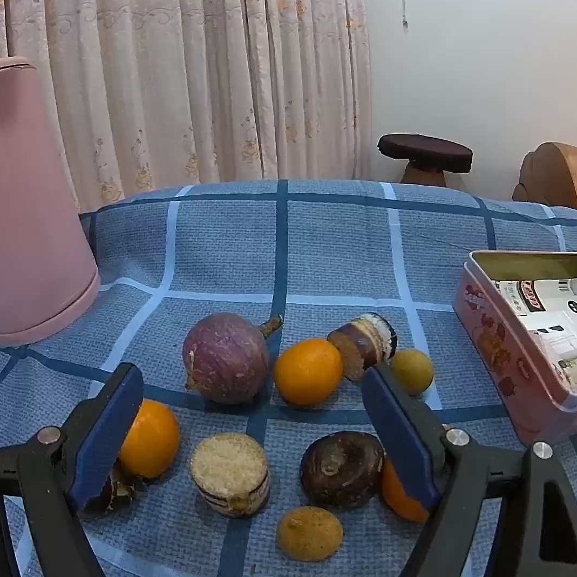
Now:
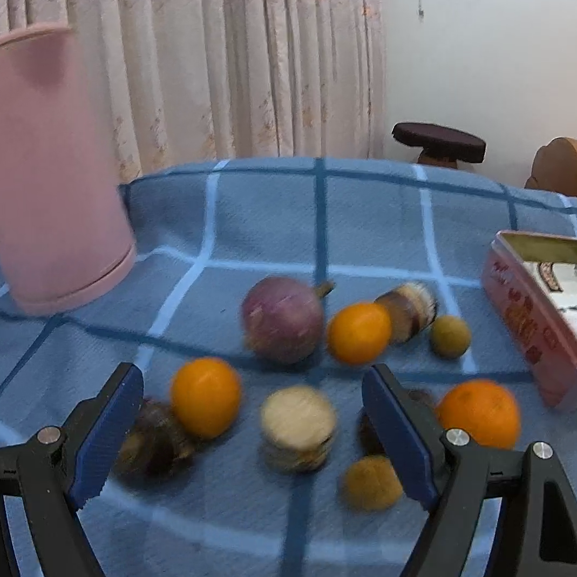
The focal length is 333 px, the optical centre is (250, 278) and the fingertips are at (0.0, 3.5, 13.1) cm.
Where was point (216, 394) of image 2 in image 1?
[153, 436]
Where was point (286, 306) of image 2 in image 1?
[226, 346]
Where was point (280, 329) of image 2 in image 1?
[219, 370]
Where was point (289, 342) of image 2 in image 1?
[228, 383]
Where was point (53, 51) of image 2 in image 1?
[6, 87]
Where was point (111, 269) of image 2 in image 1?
[75, 299]
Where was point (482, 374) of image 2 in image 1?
[448, 410]
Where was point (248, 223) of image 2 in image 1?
[209, 252]
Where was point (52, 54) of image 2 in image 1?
[5, 90]
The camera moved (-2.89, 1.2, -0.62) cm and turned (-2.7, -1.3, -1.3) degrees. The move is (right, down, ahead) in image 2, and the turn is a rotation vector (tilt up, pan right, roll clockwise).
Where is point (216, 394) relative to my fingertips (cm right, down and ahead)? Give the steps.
In image 1: (153, 436)
Lens distortion: too large to triangulate
Depth by eye: about 15.1 cm
Right of the camera: about -1.6 cm
Down from the camera: about 5.5 cm
From the fingertips = (right, down, depth) - fingertips = (-1.6, 5.5, 15.1) - (0.0, 3.5, 13.1) = (-1.6, 2.0, 2.0) cm
Between the fingers? no
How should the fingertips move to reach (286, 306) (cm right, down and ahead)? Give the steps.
In image 1: (226, 346)
Lens distortion: small
With the camera's turn undone = (226, 346) rotated by (2.7, 1.3, 1.3) degrees = (232, 329)
Parallax in x = 232 - 286 = -54 px
Pixels from centre = 232 - 250 = -18 px
Depth = (focal length * move right - pixels from centre * move ahead) / parallax = (333 * (-2.89) - (-18) * (-0.62)) / (-54) = (-962.37 - 11.16) / (-54) = -973.53 / (-54) = 18.0 cm
Right of the camera = (x - centre x) * depth / focal length = (286 - 250) * 18.0 / 333 = 1.9 cm
Down from the camera = (y - centre y) * depth / focal length = (306 - 278) * 18.0 / 333 = 1.5 cm
From the fingertips = (right, down, depth) - fingertips = (1.9, 1.5, 18.0) - (0.0, 3.5, 13.1) = (1.9, -2.0, 4.9) cm
Between the fingers? no
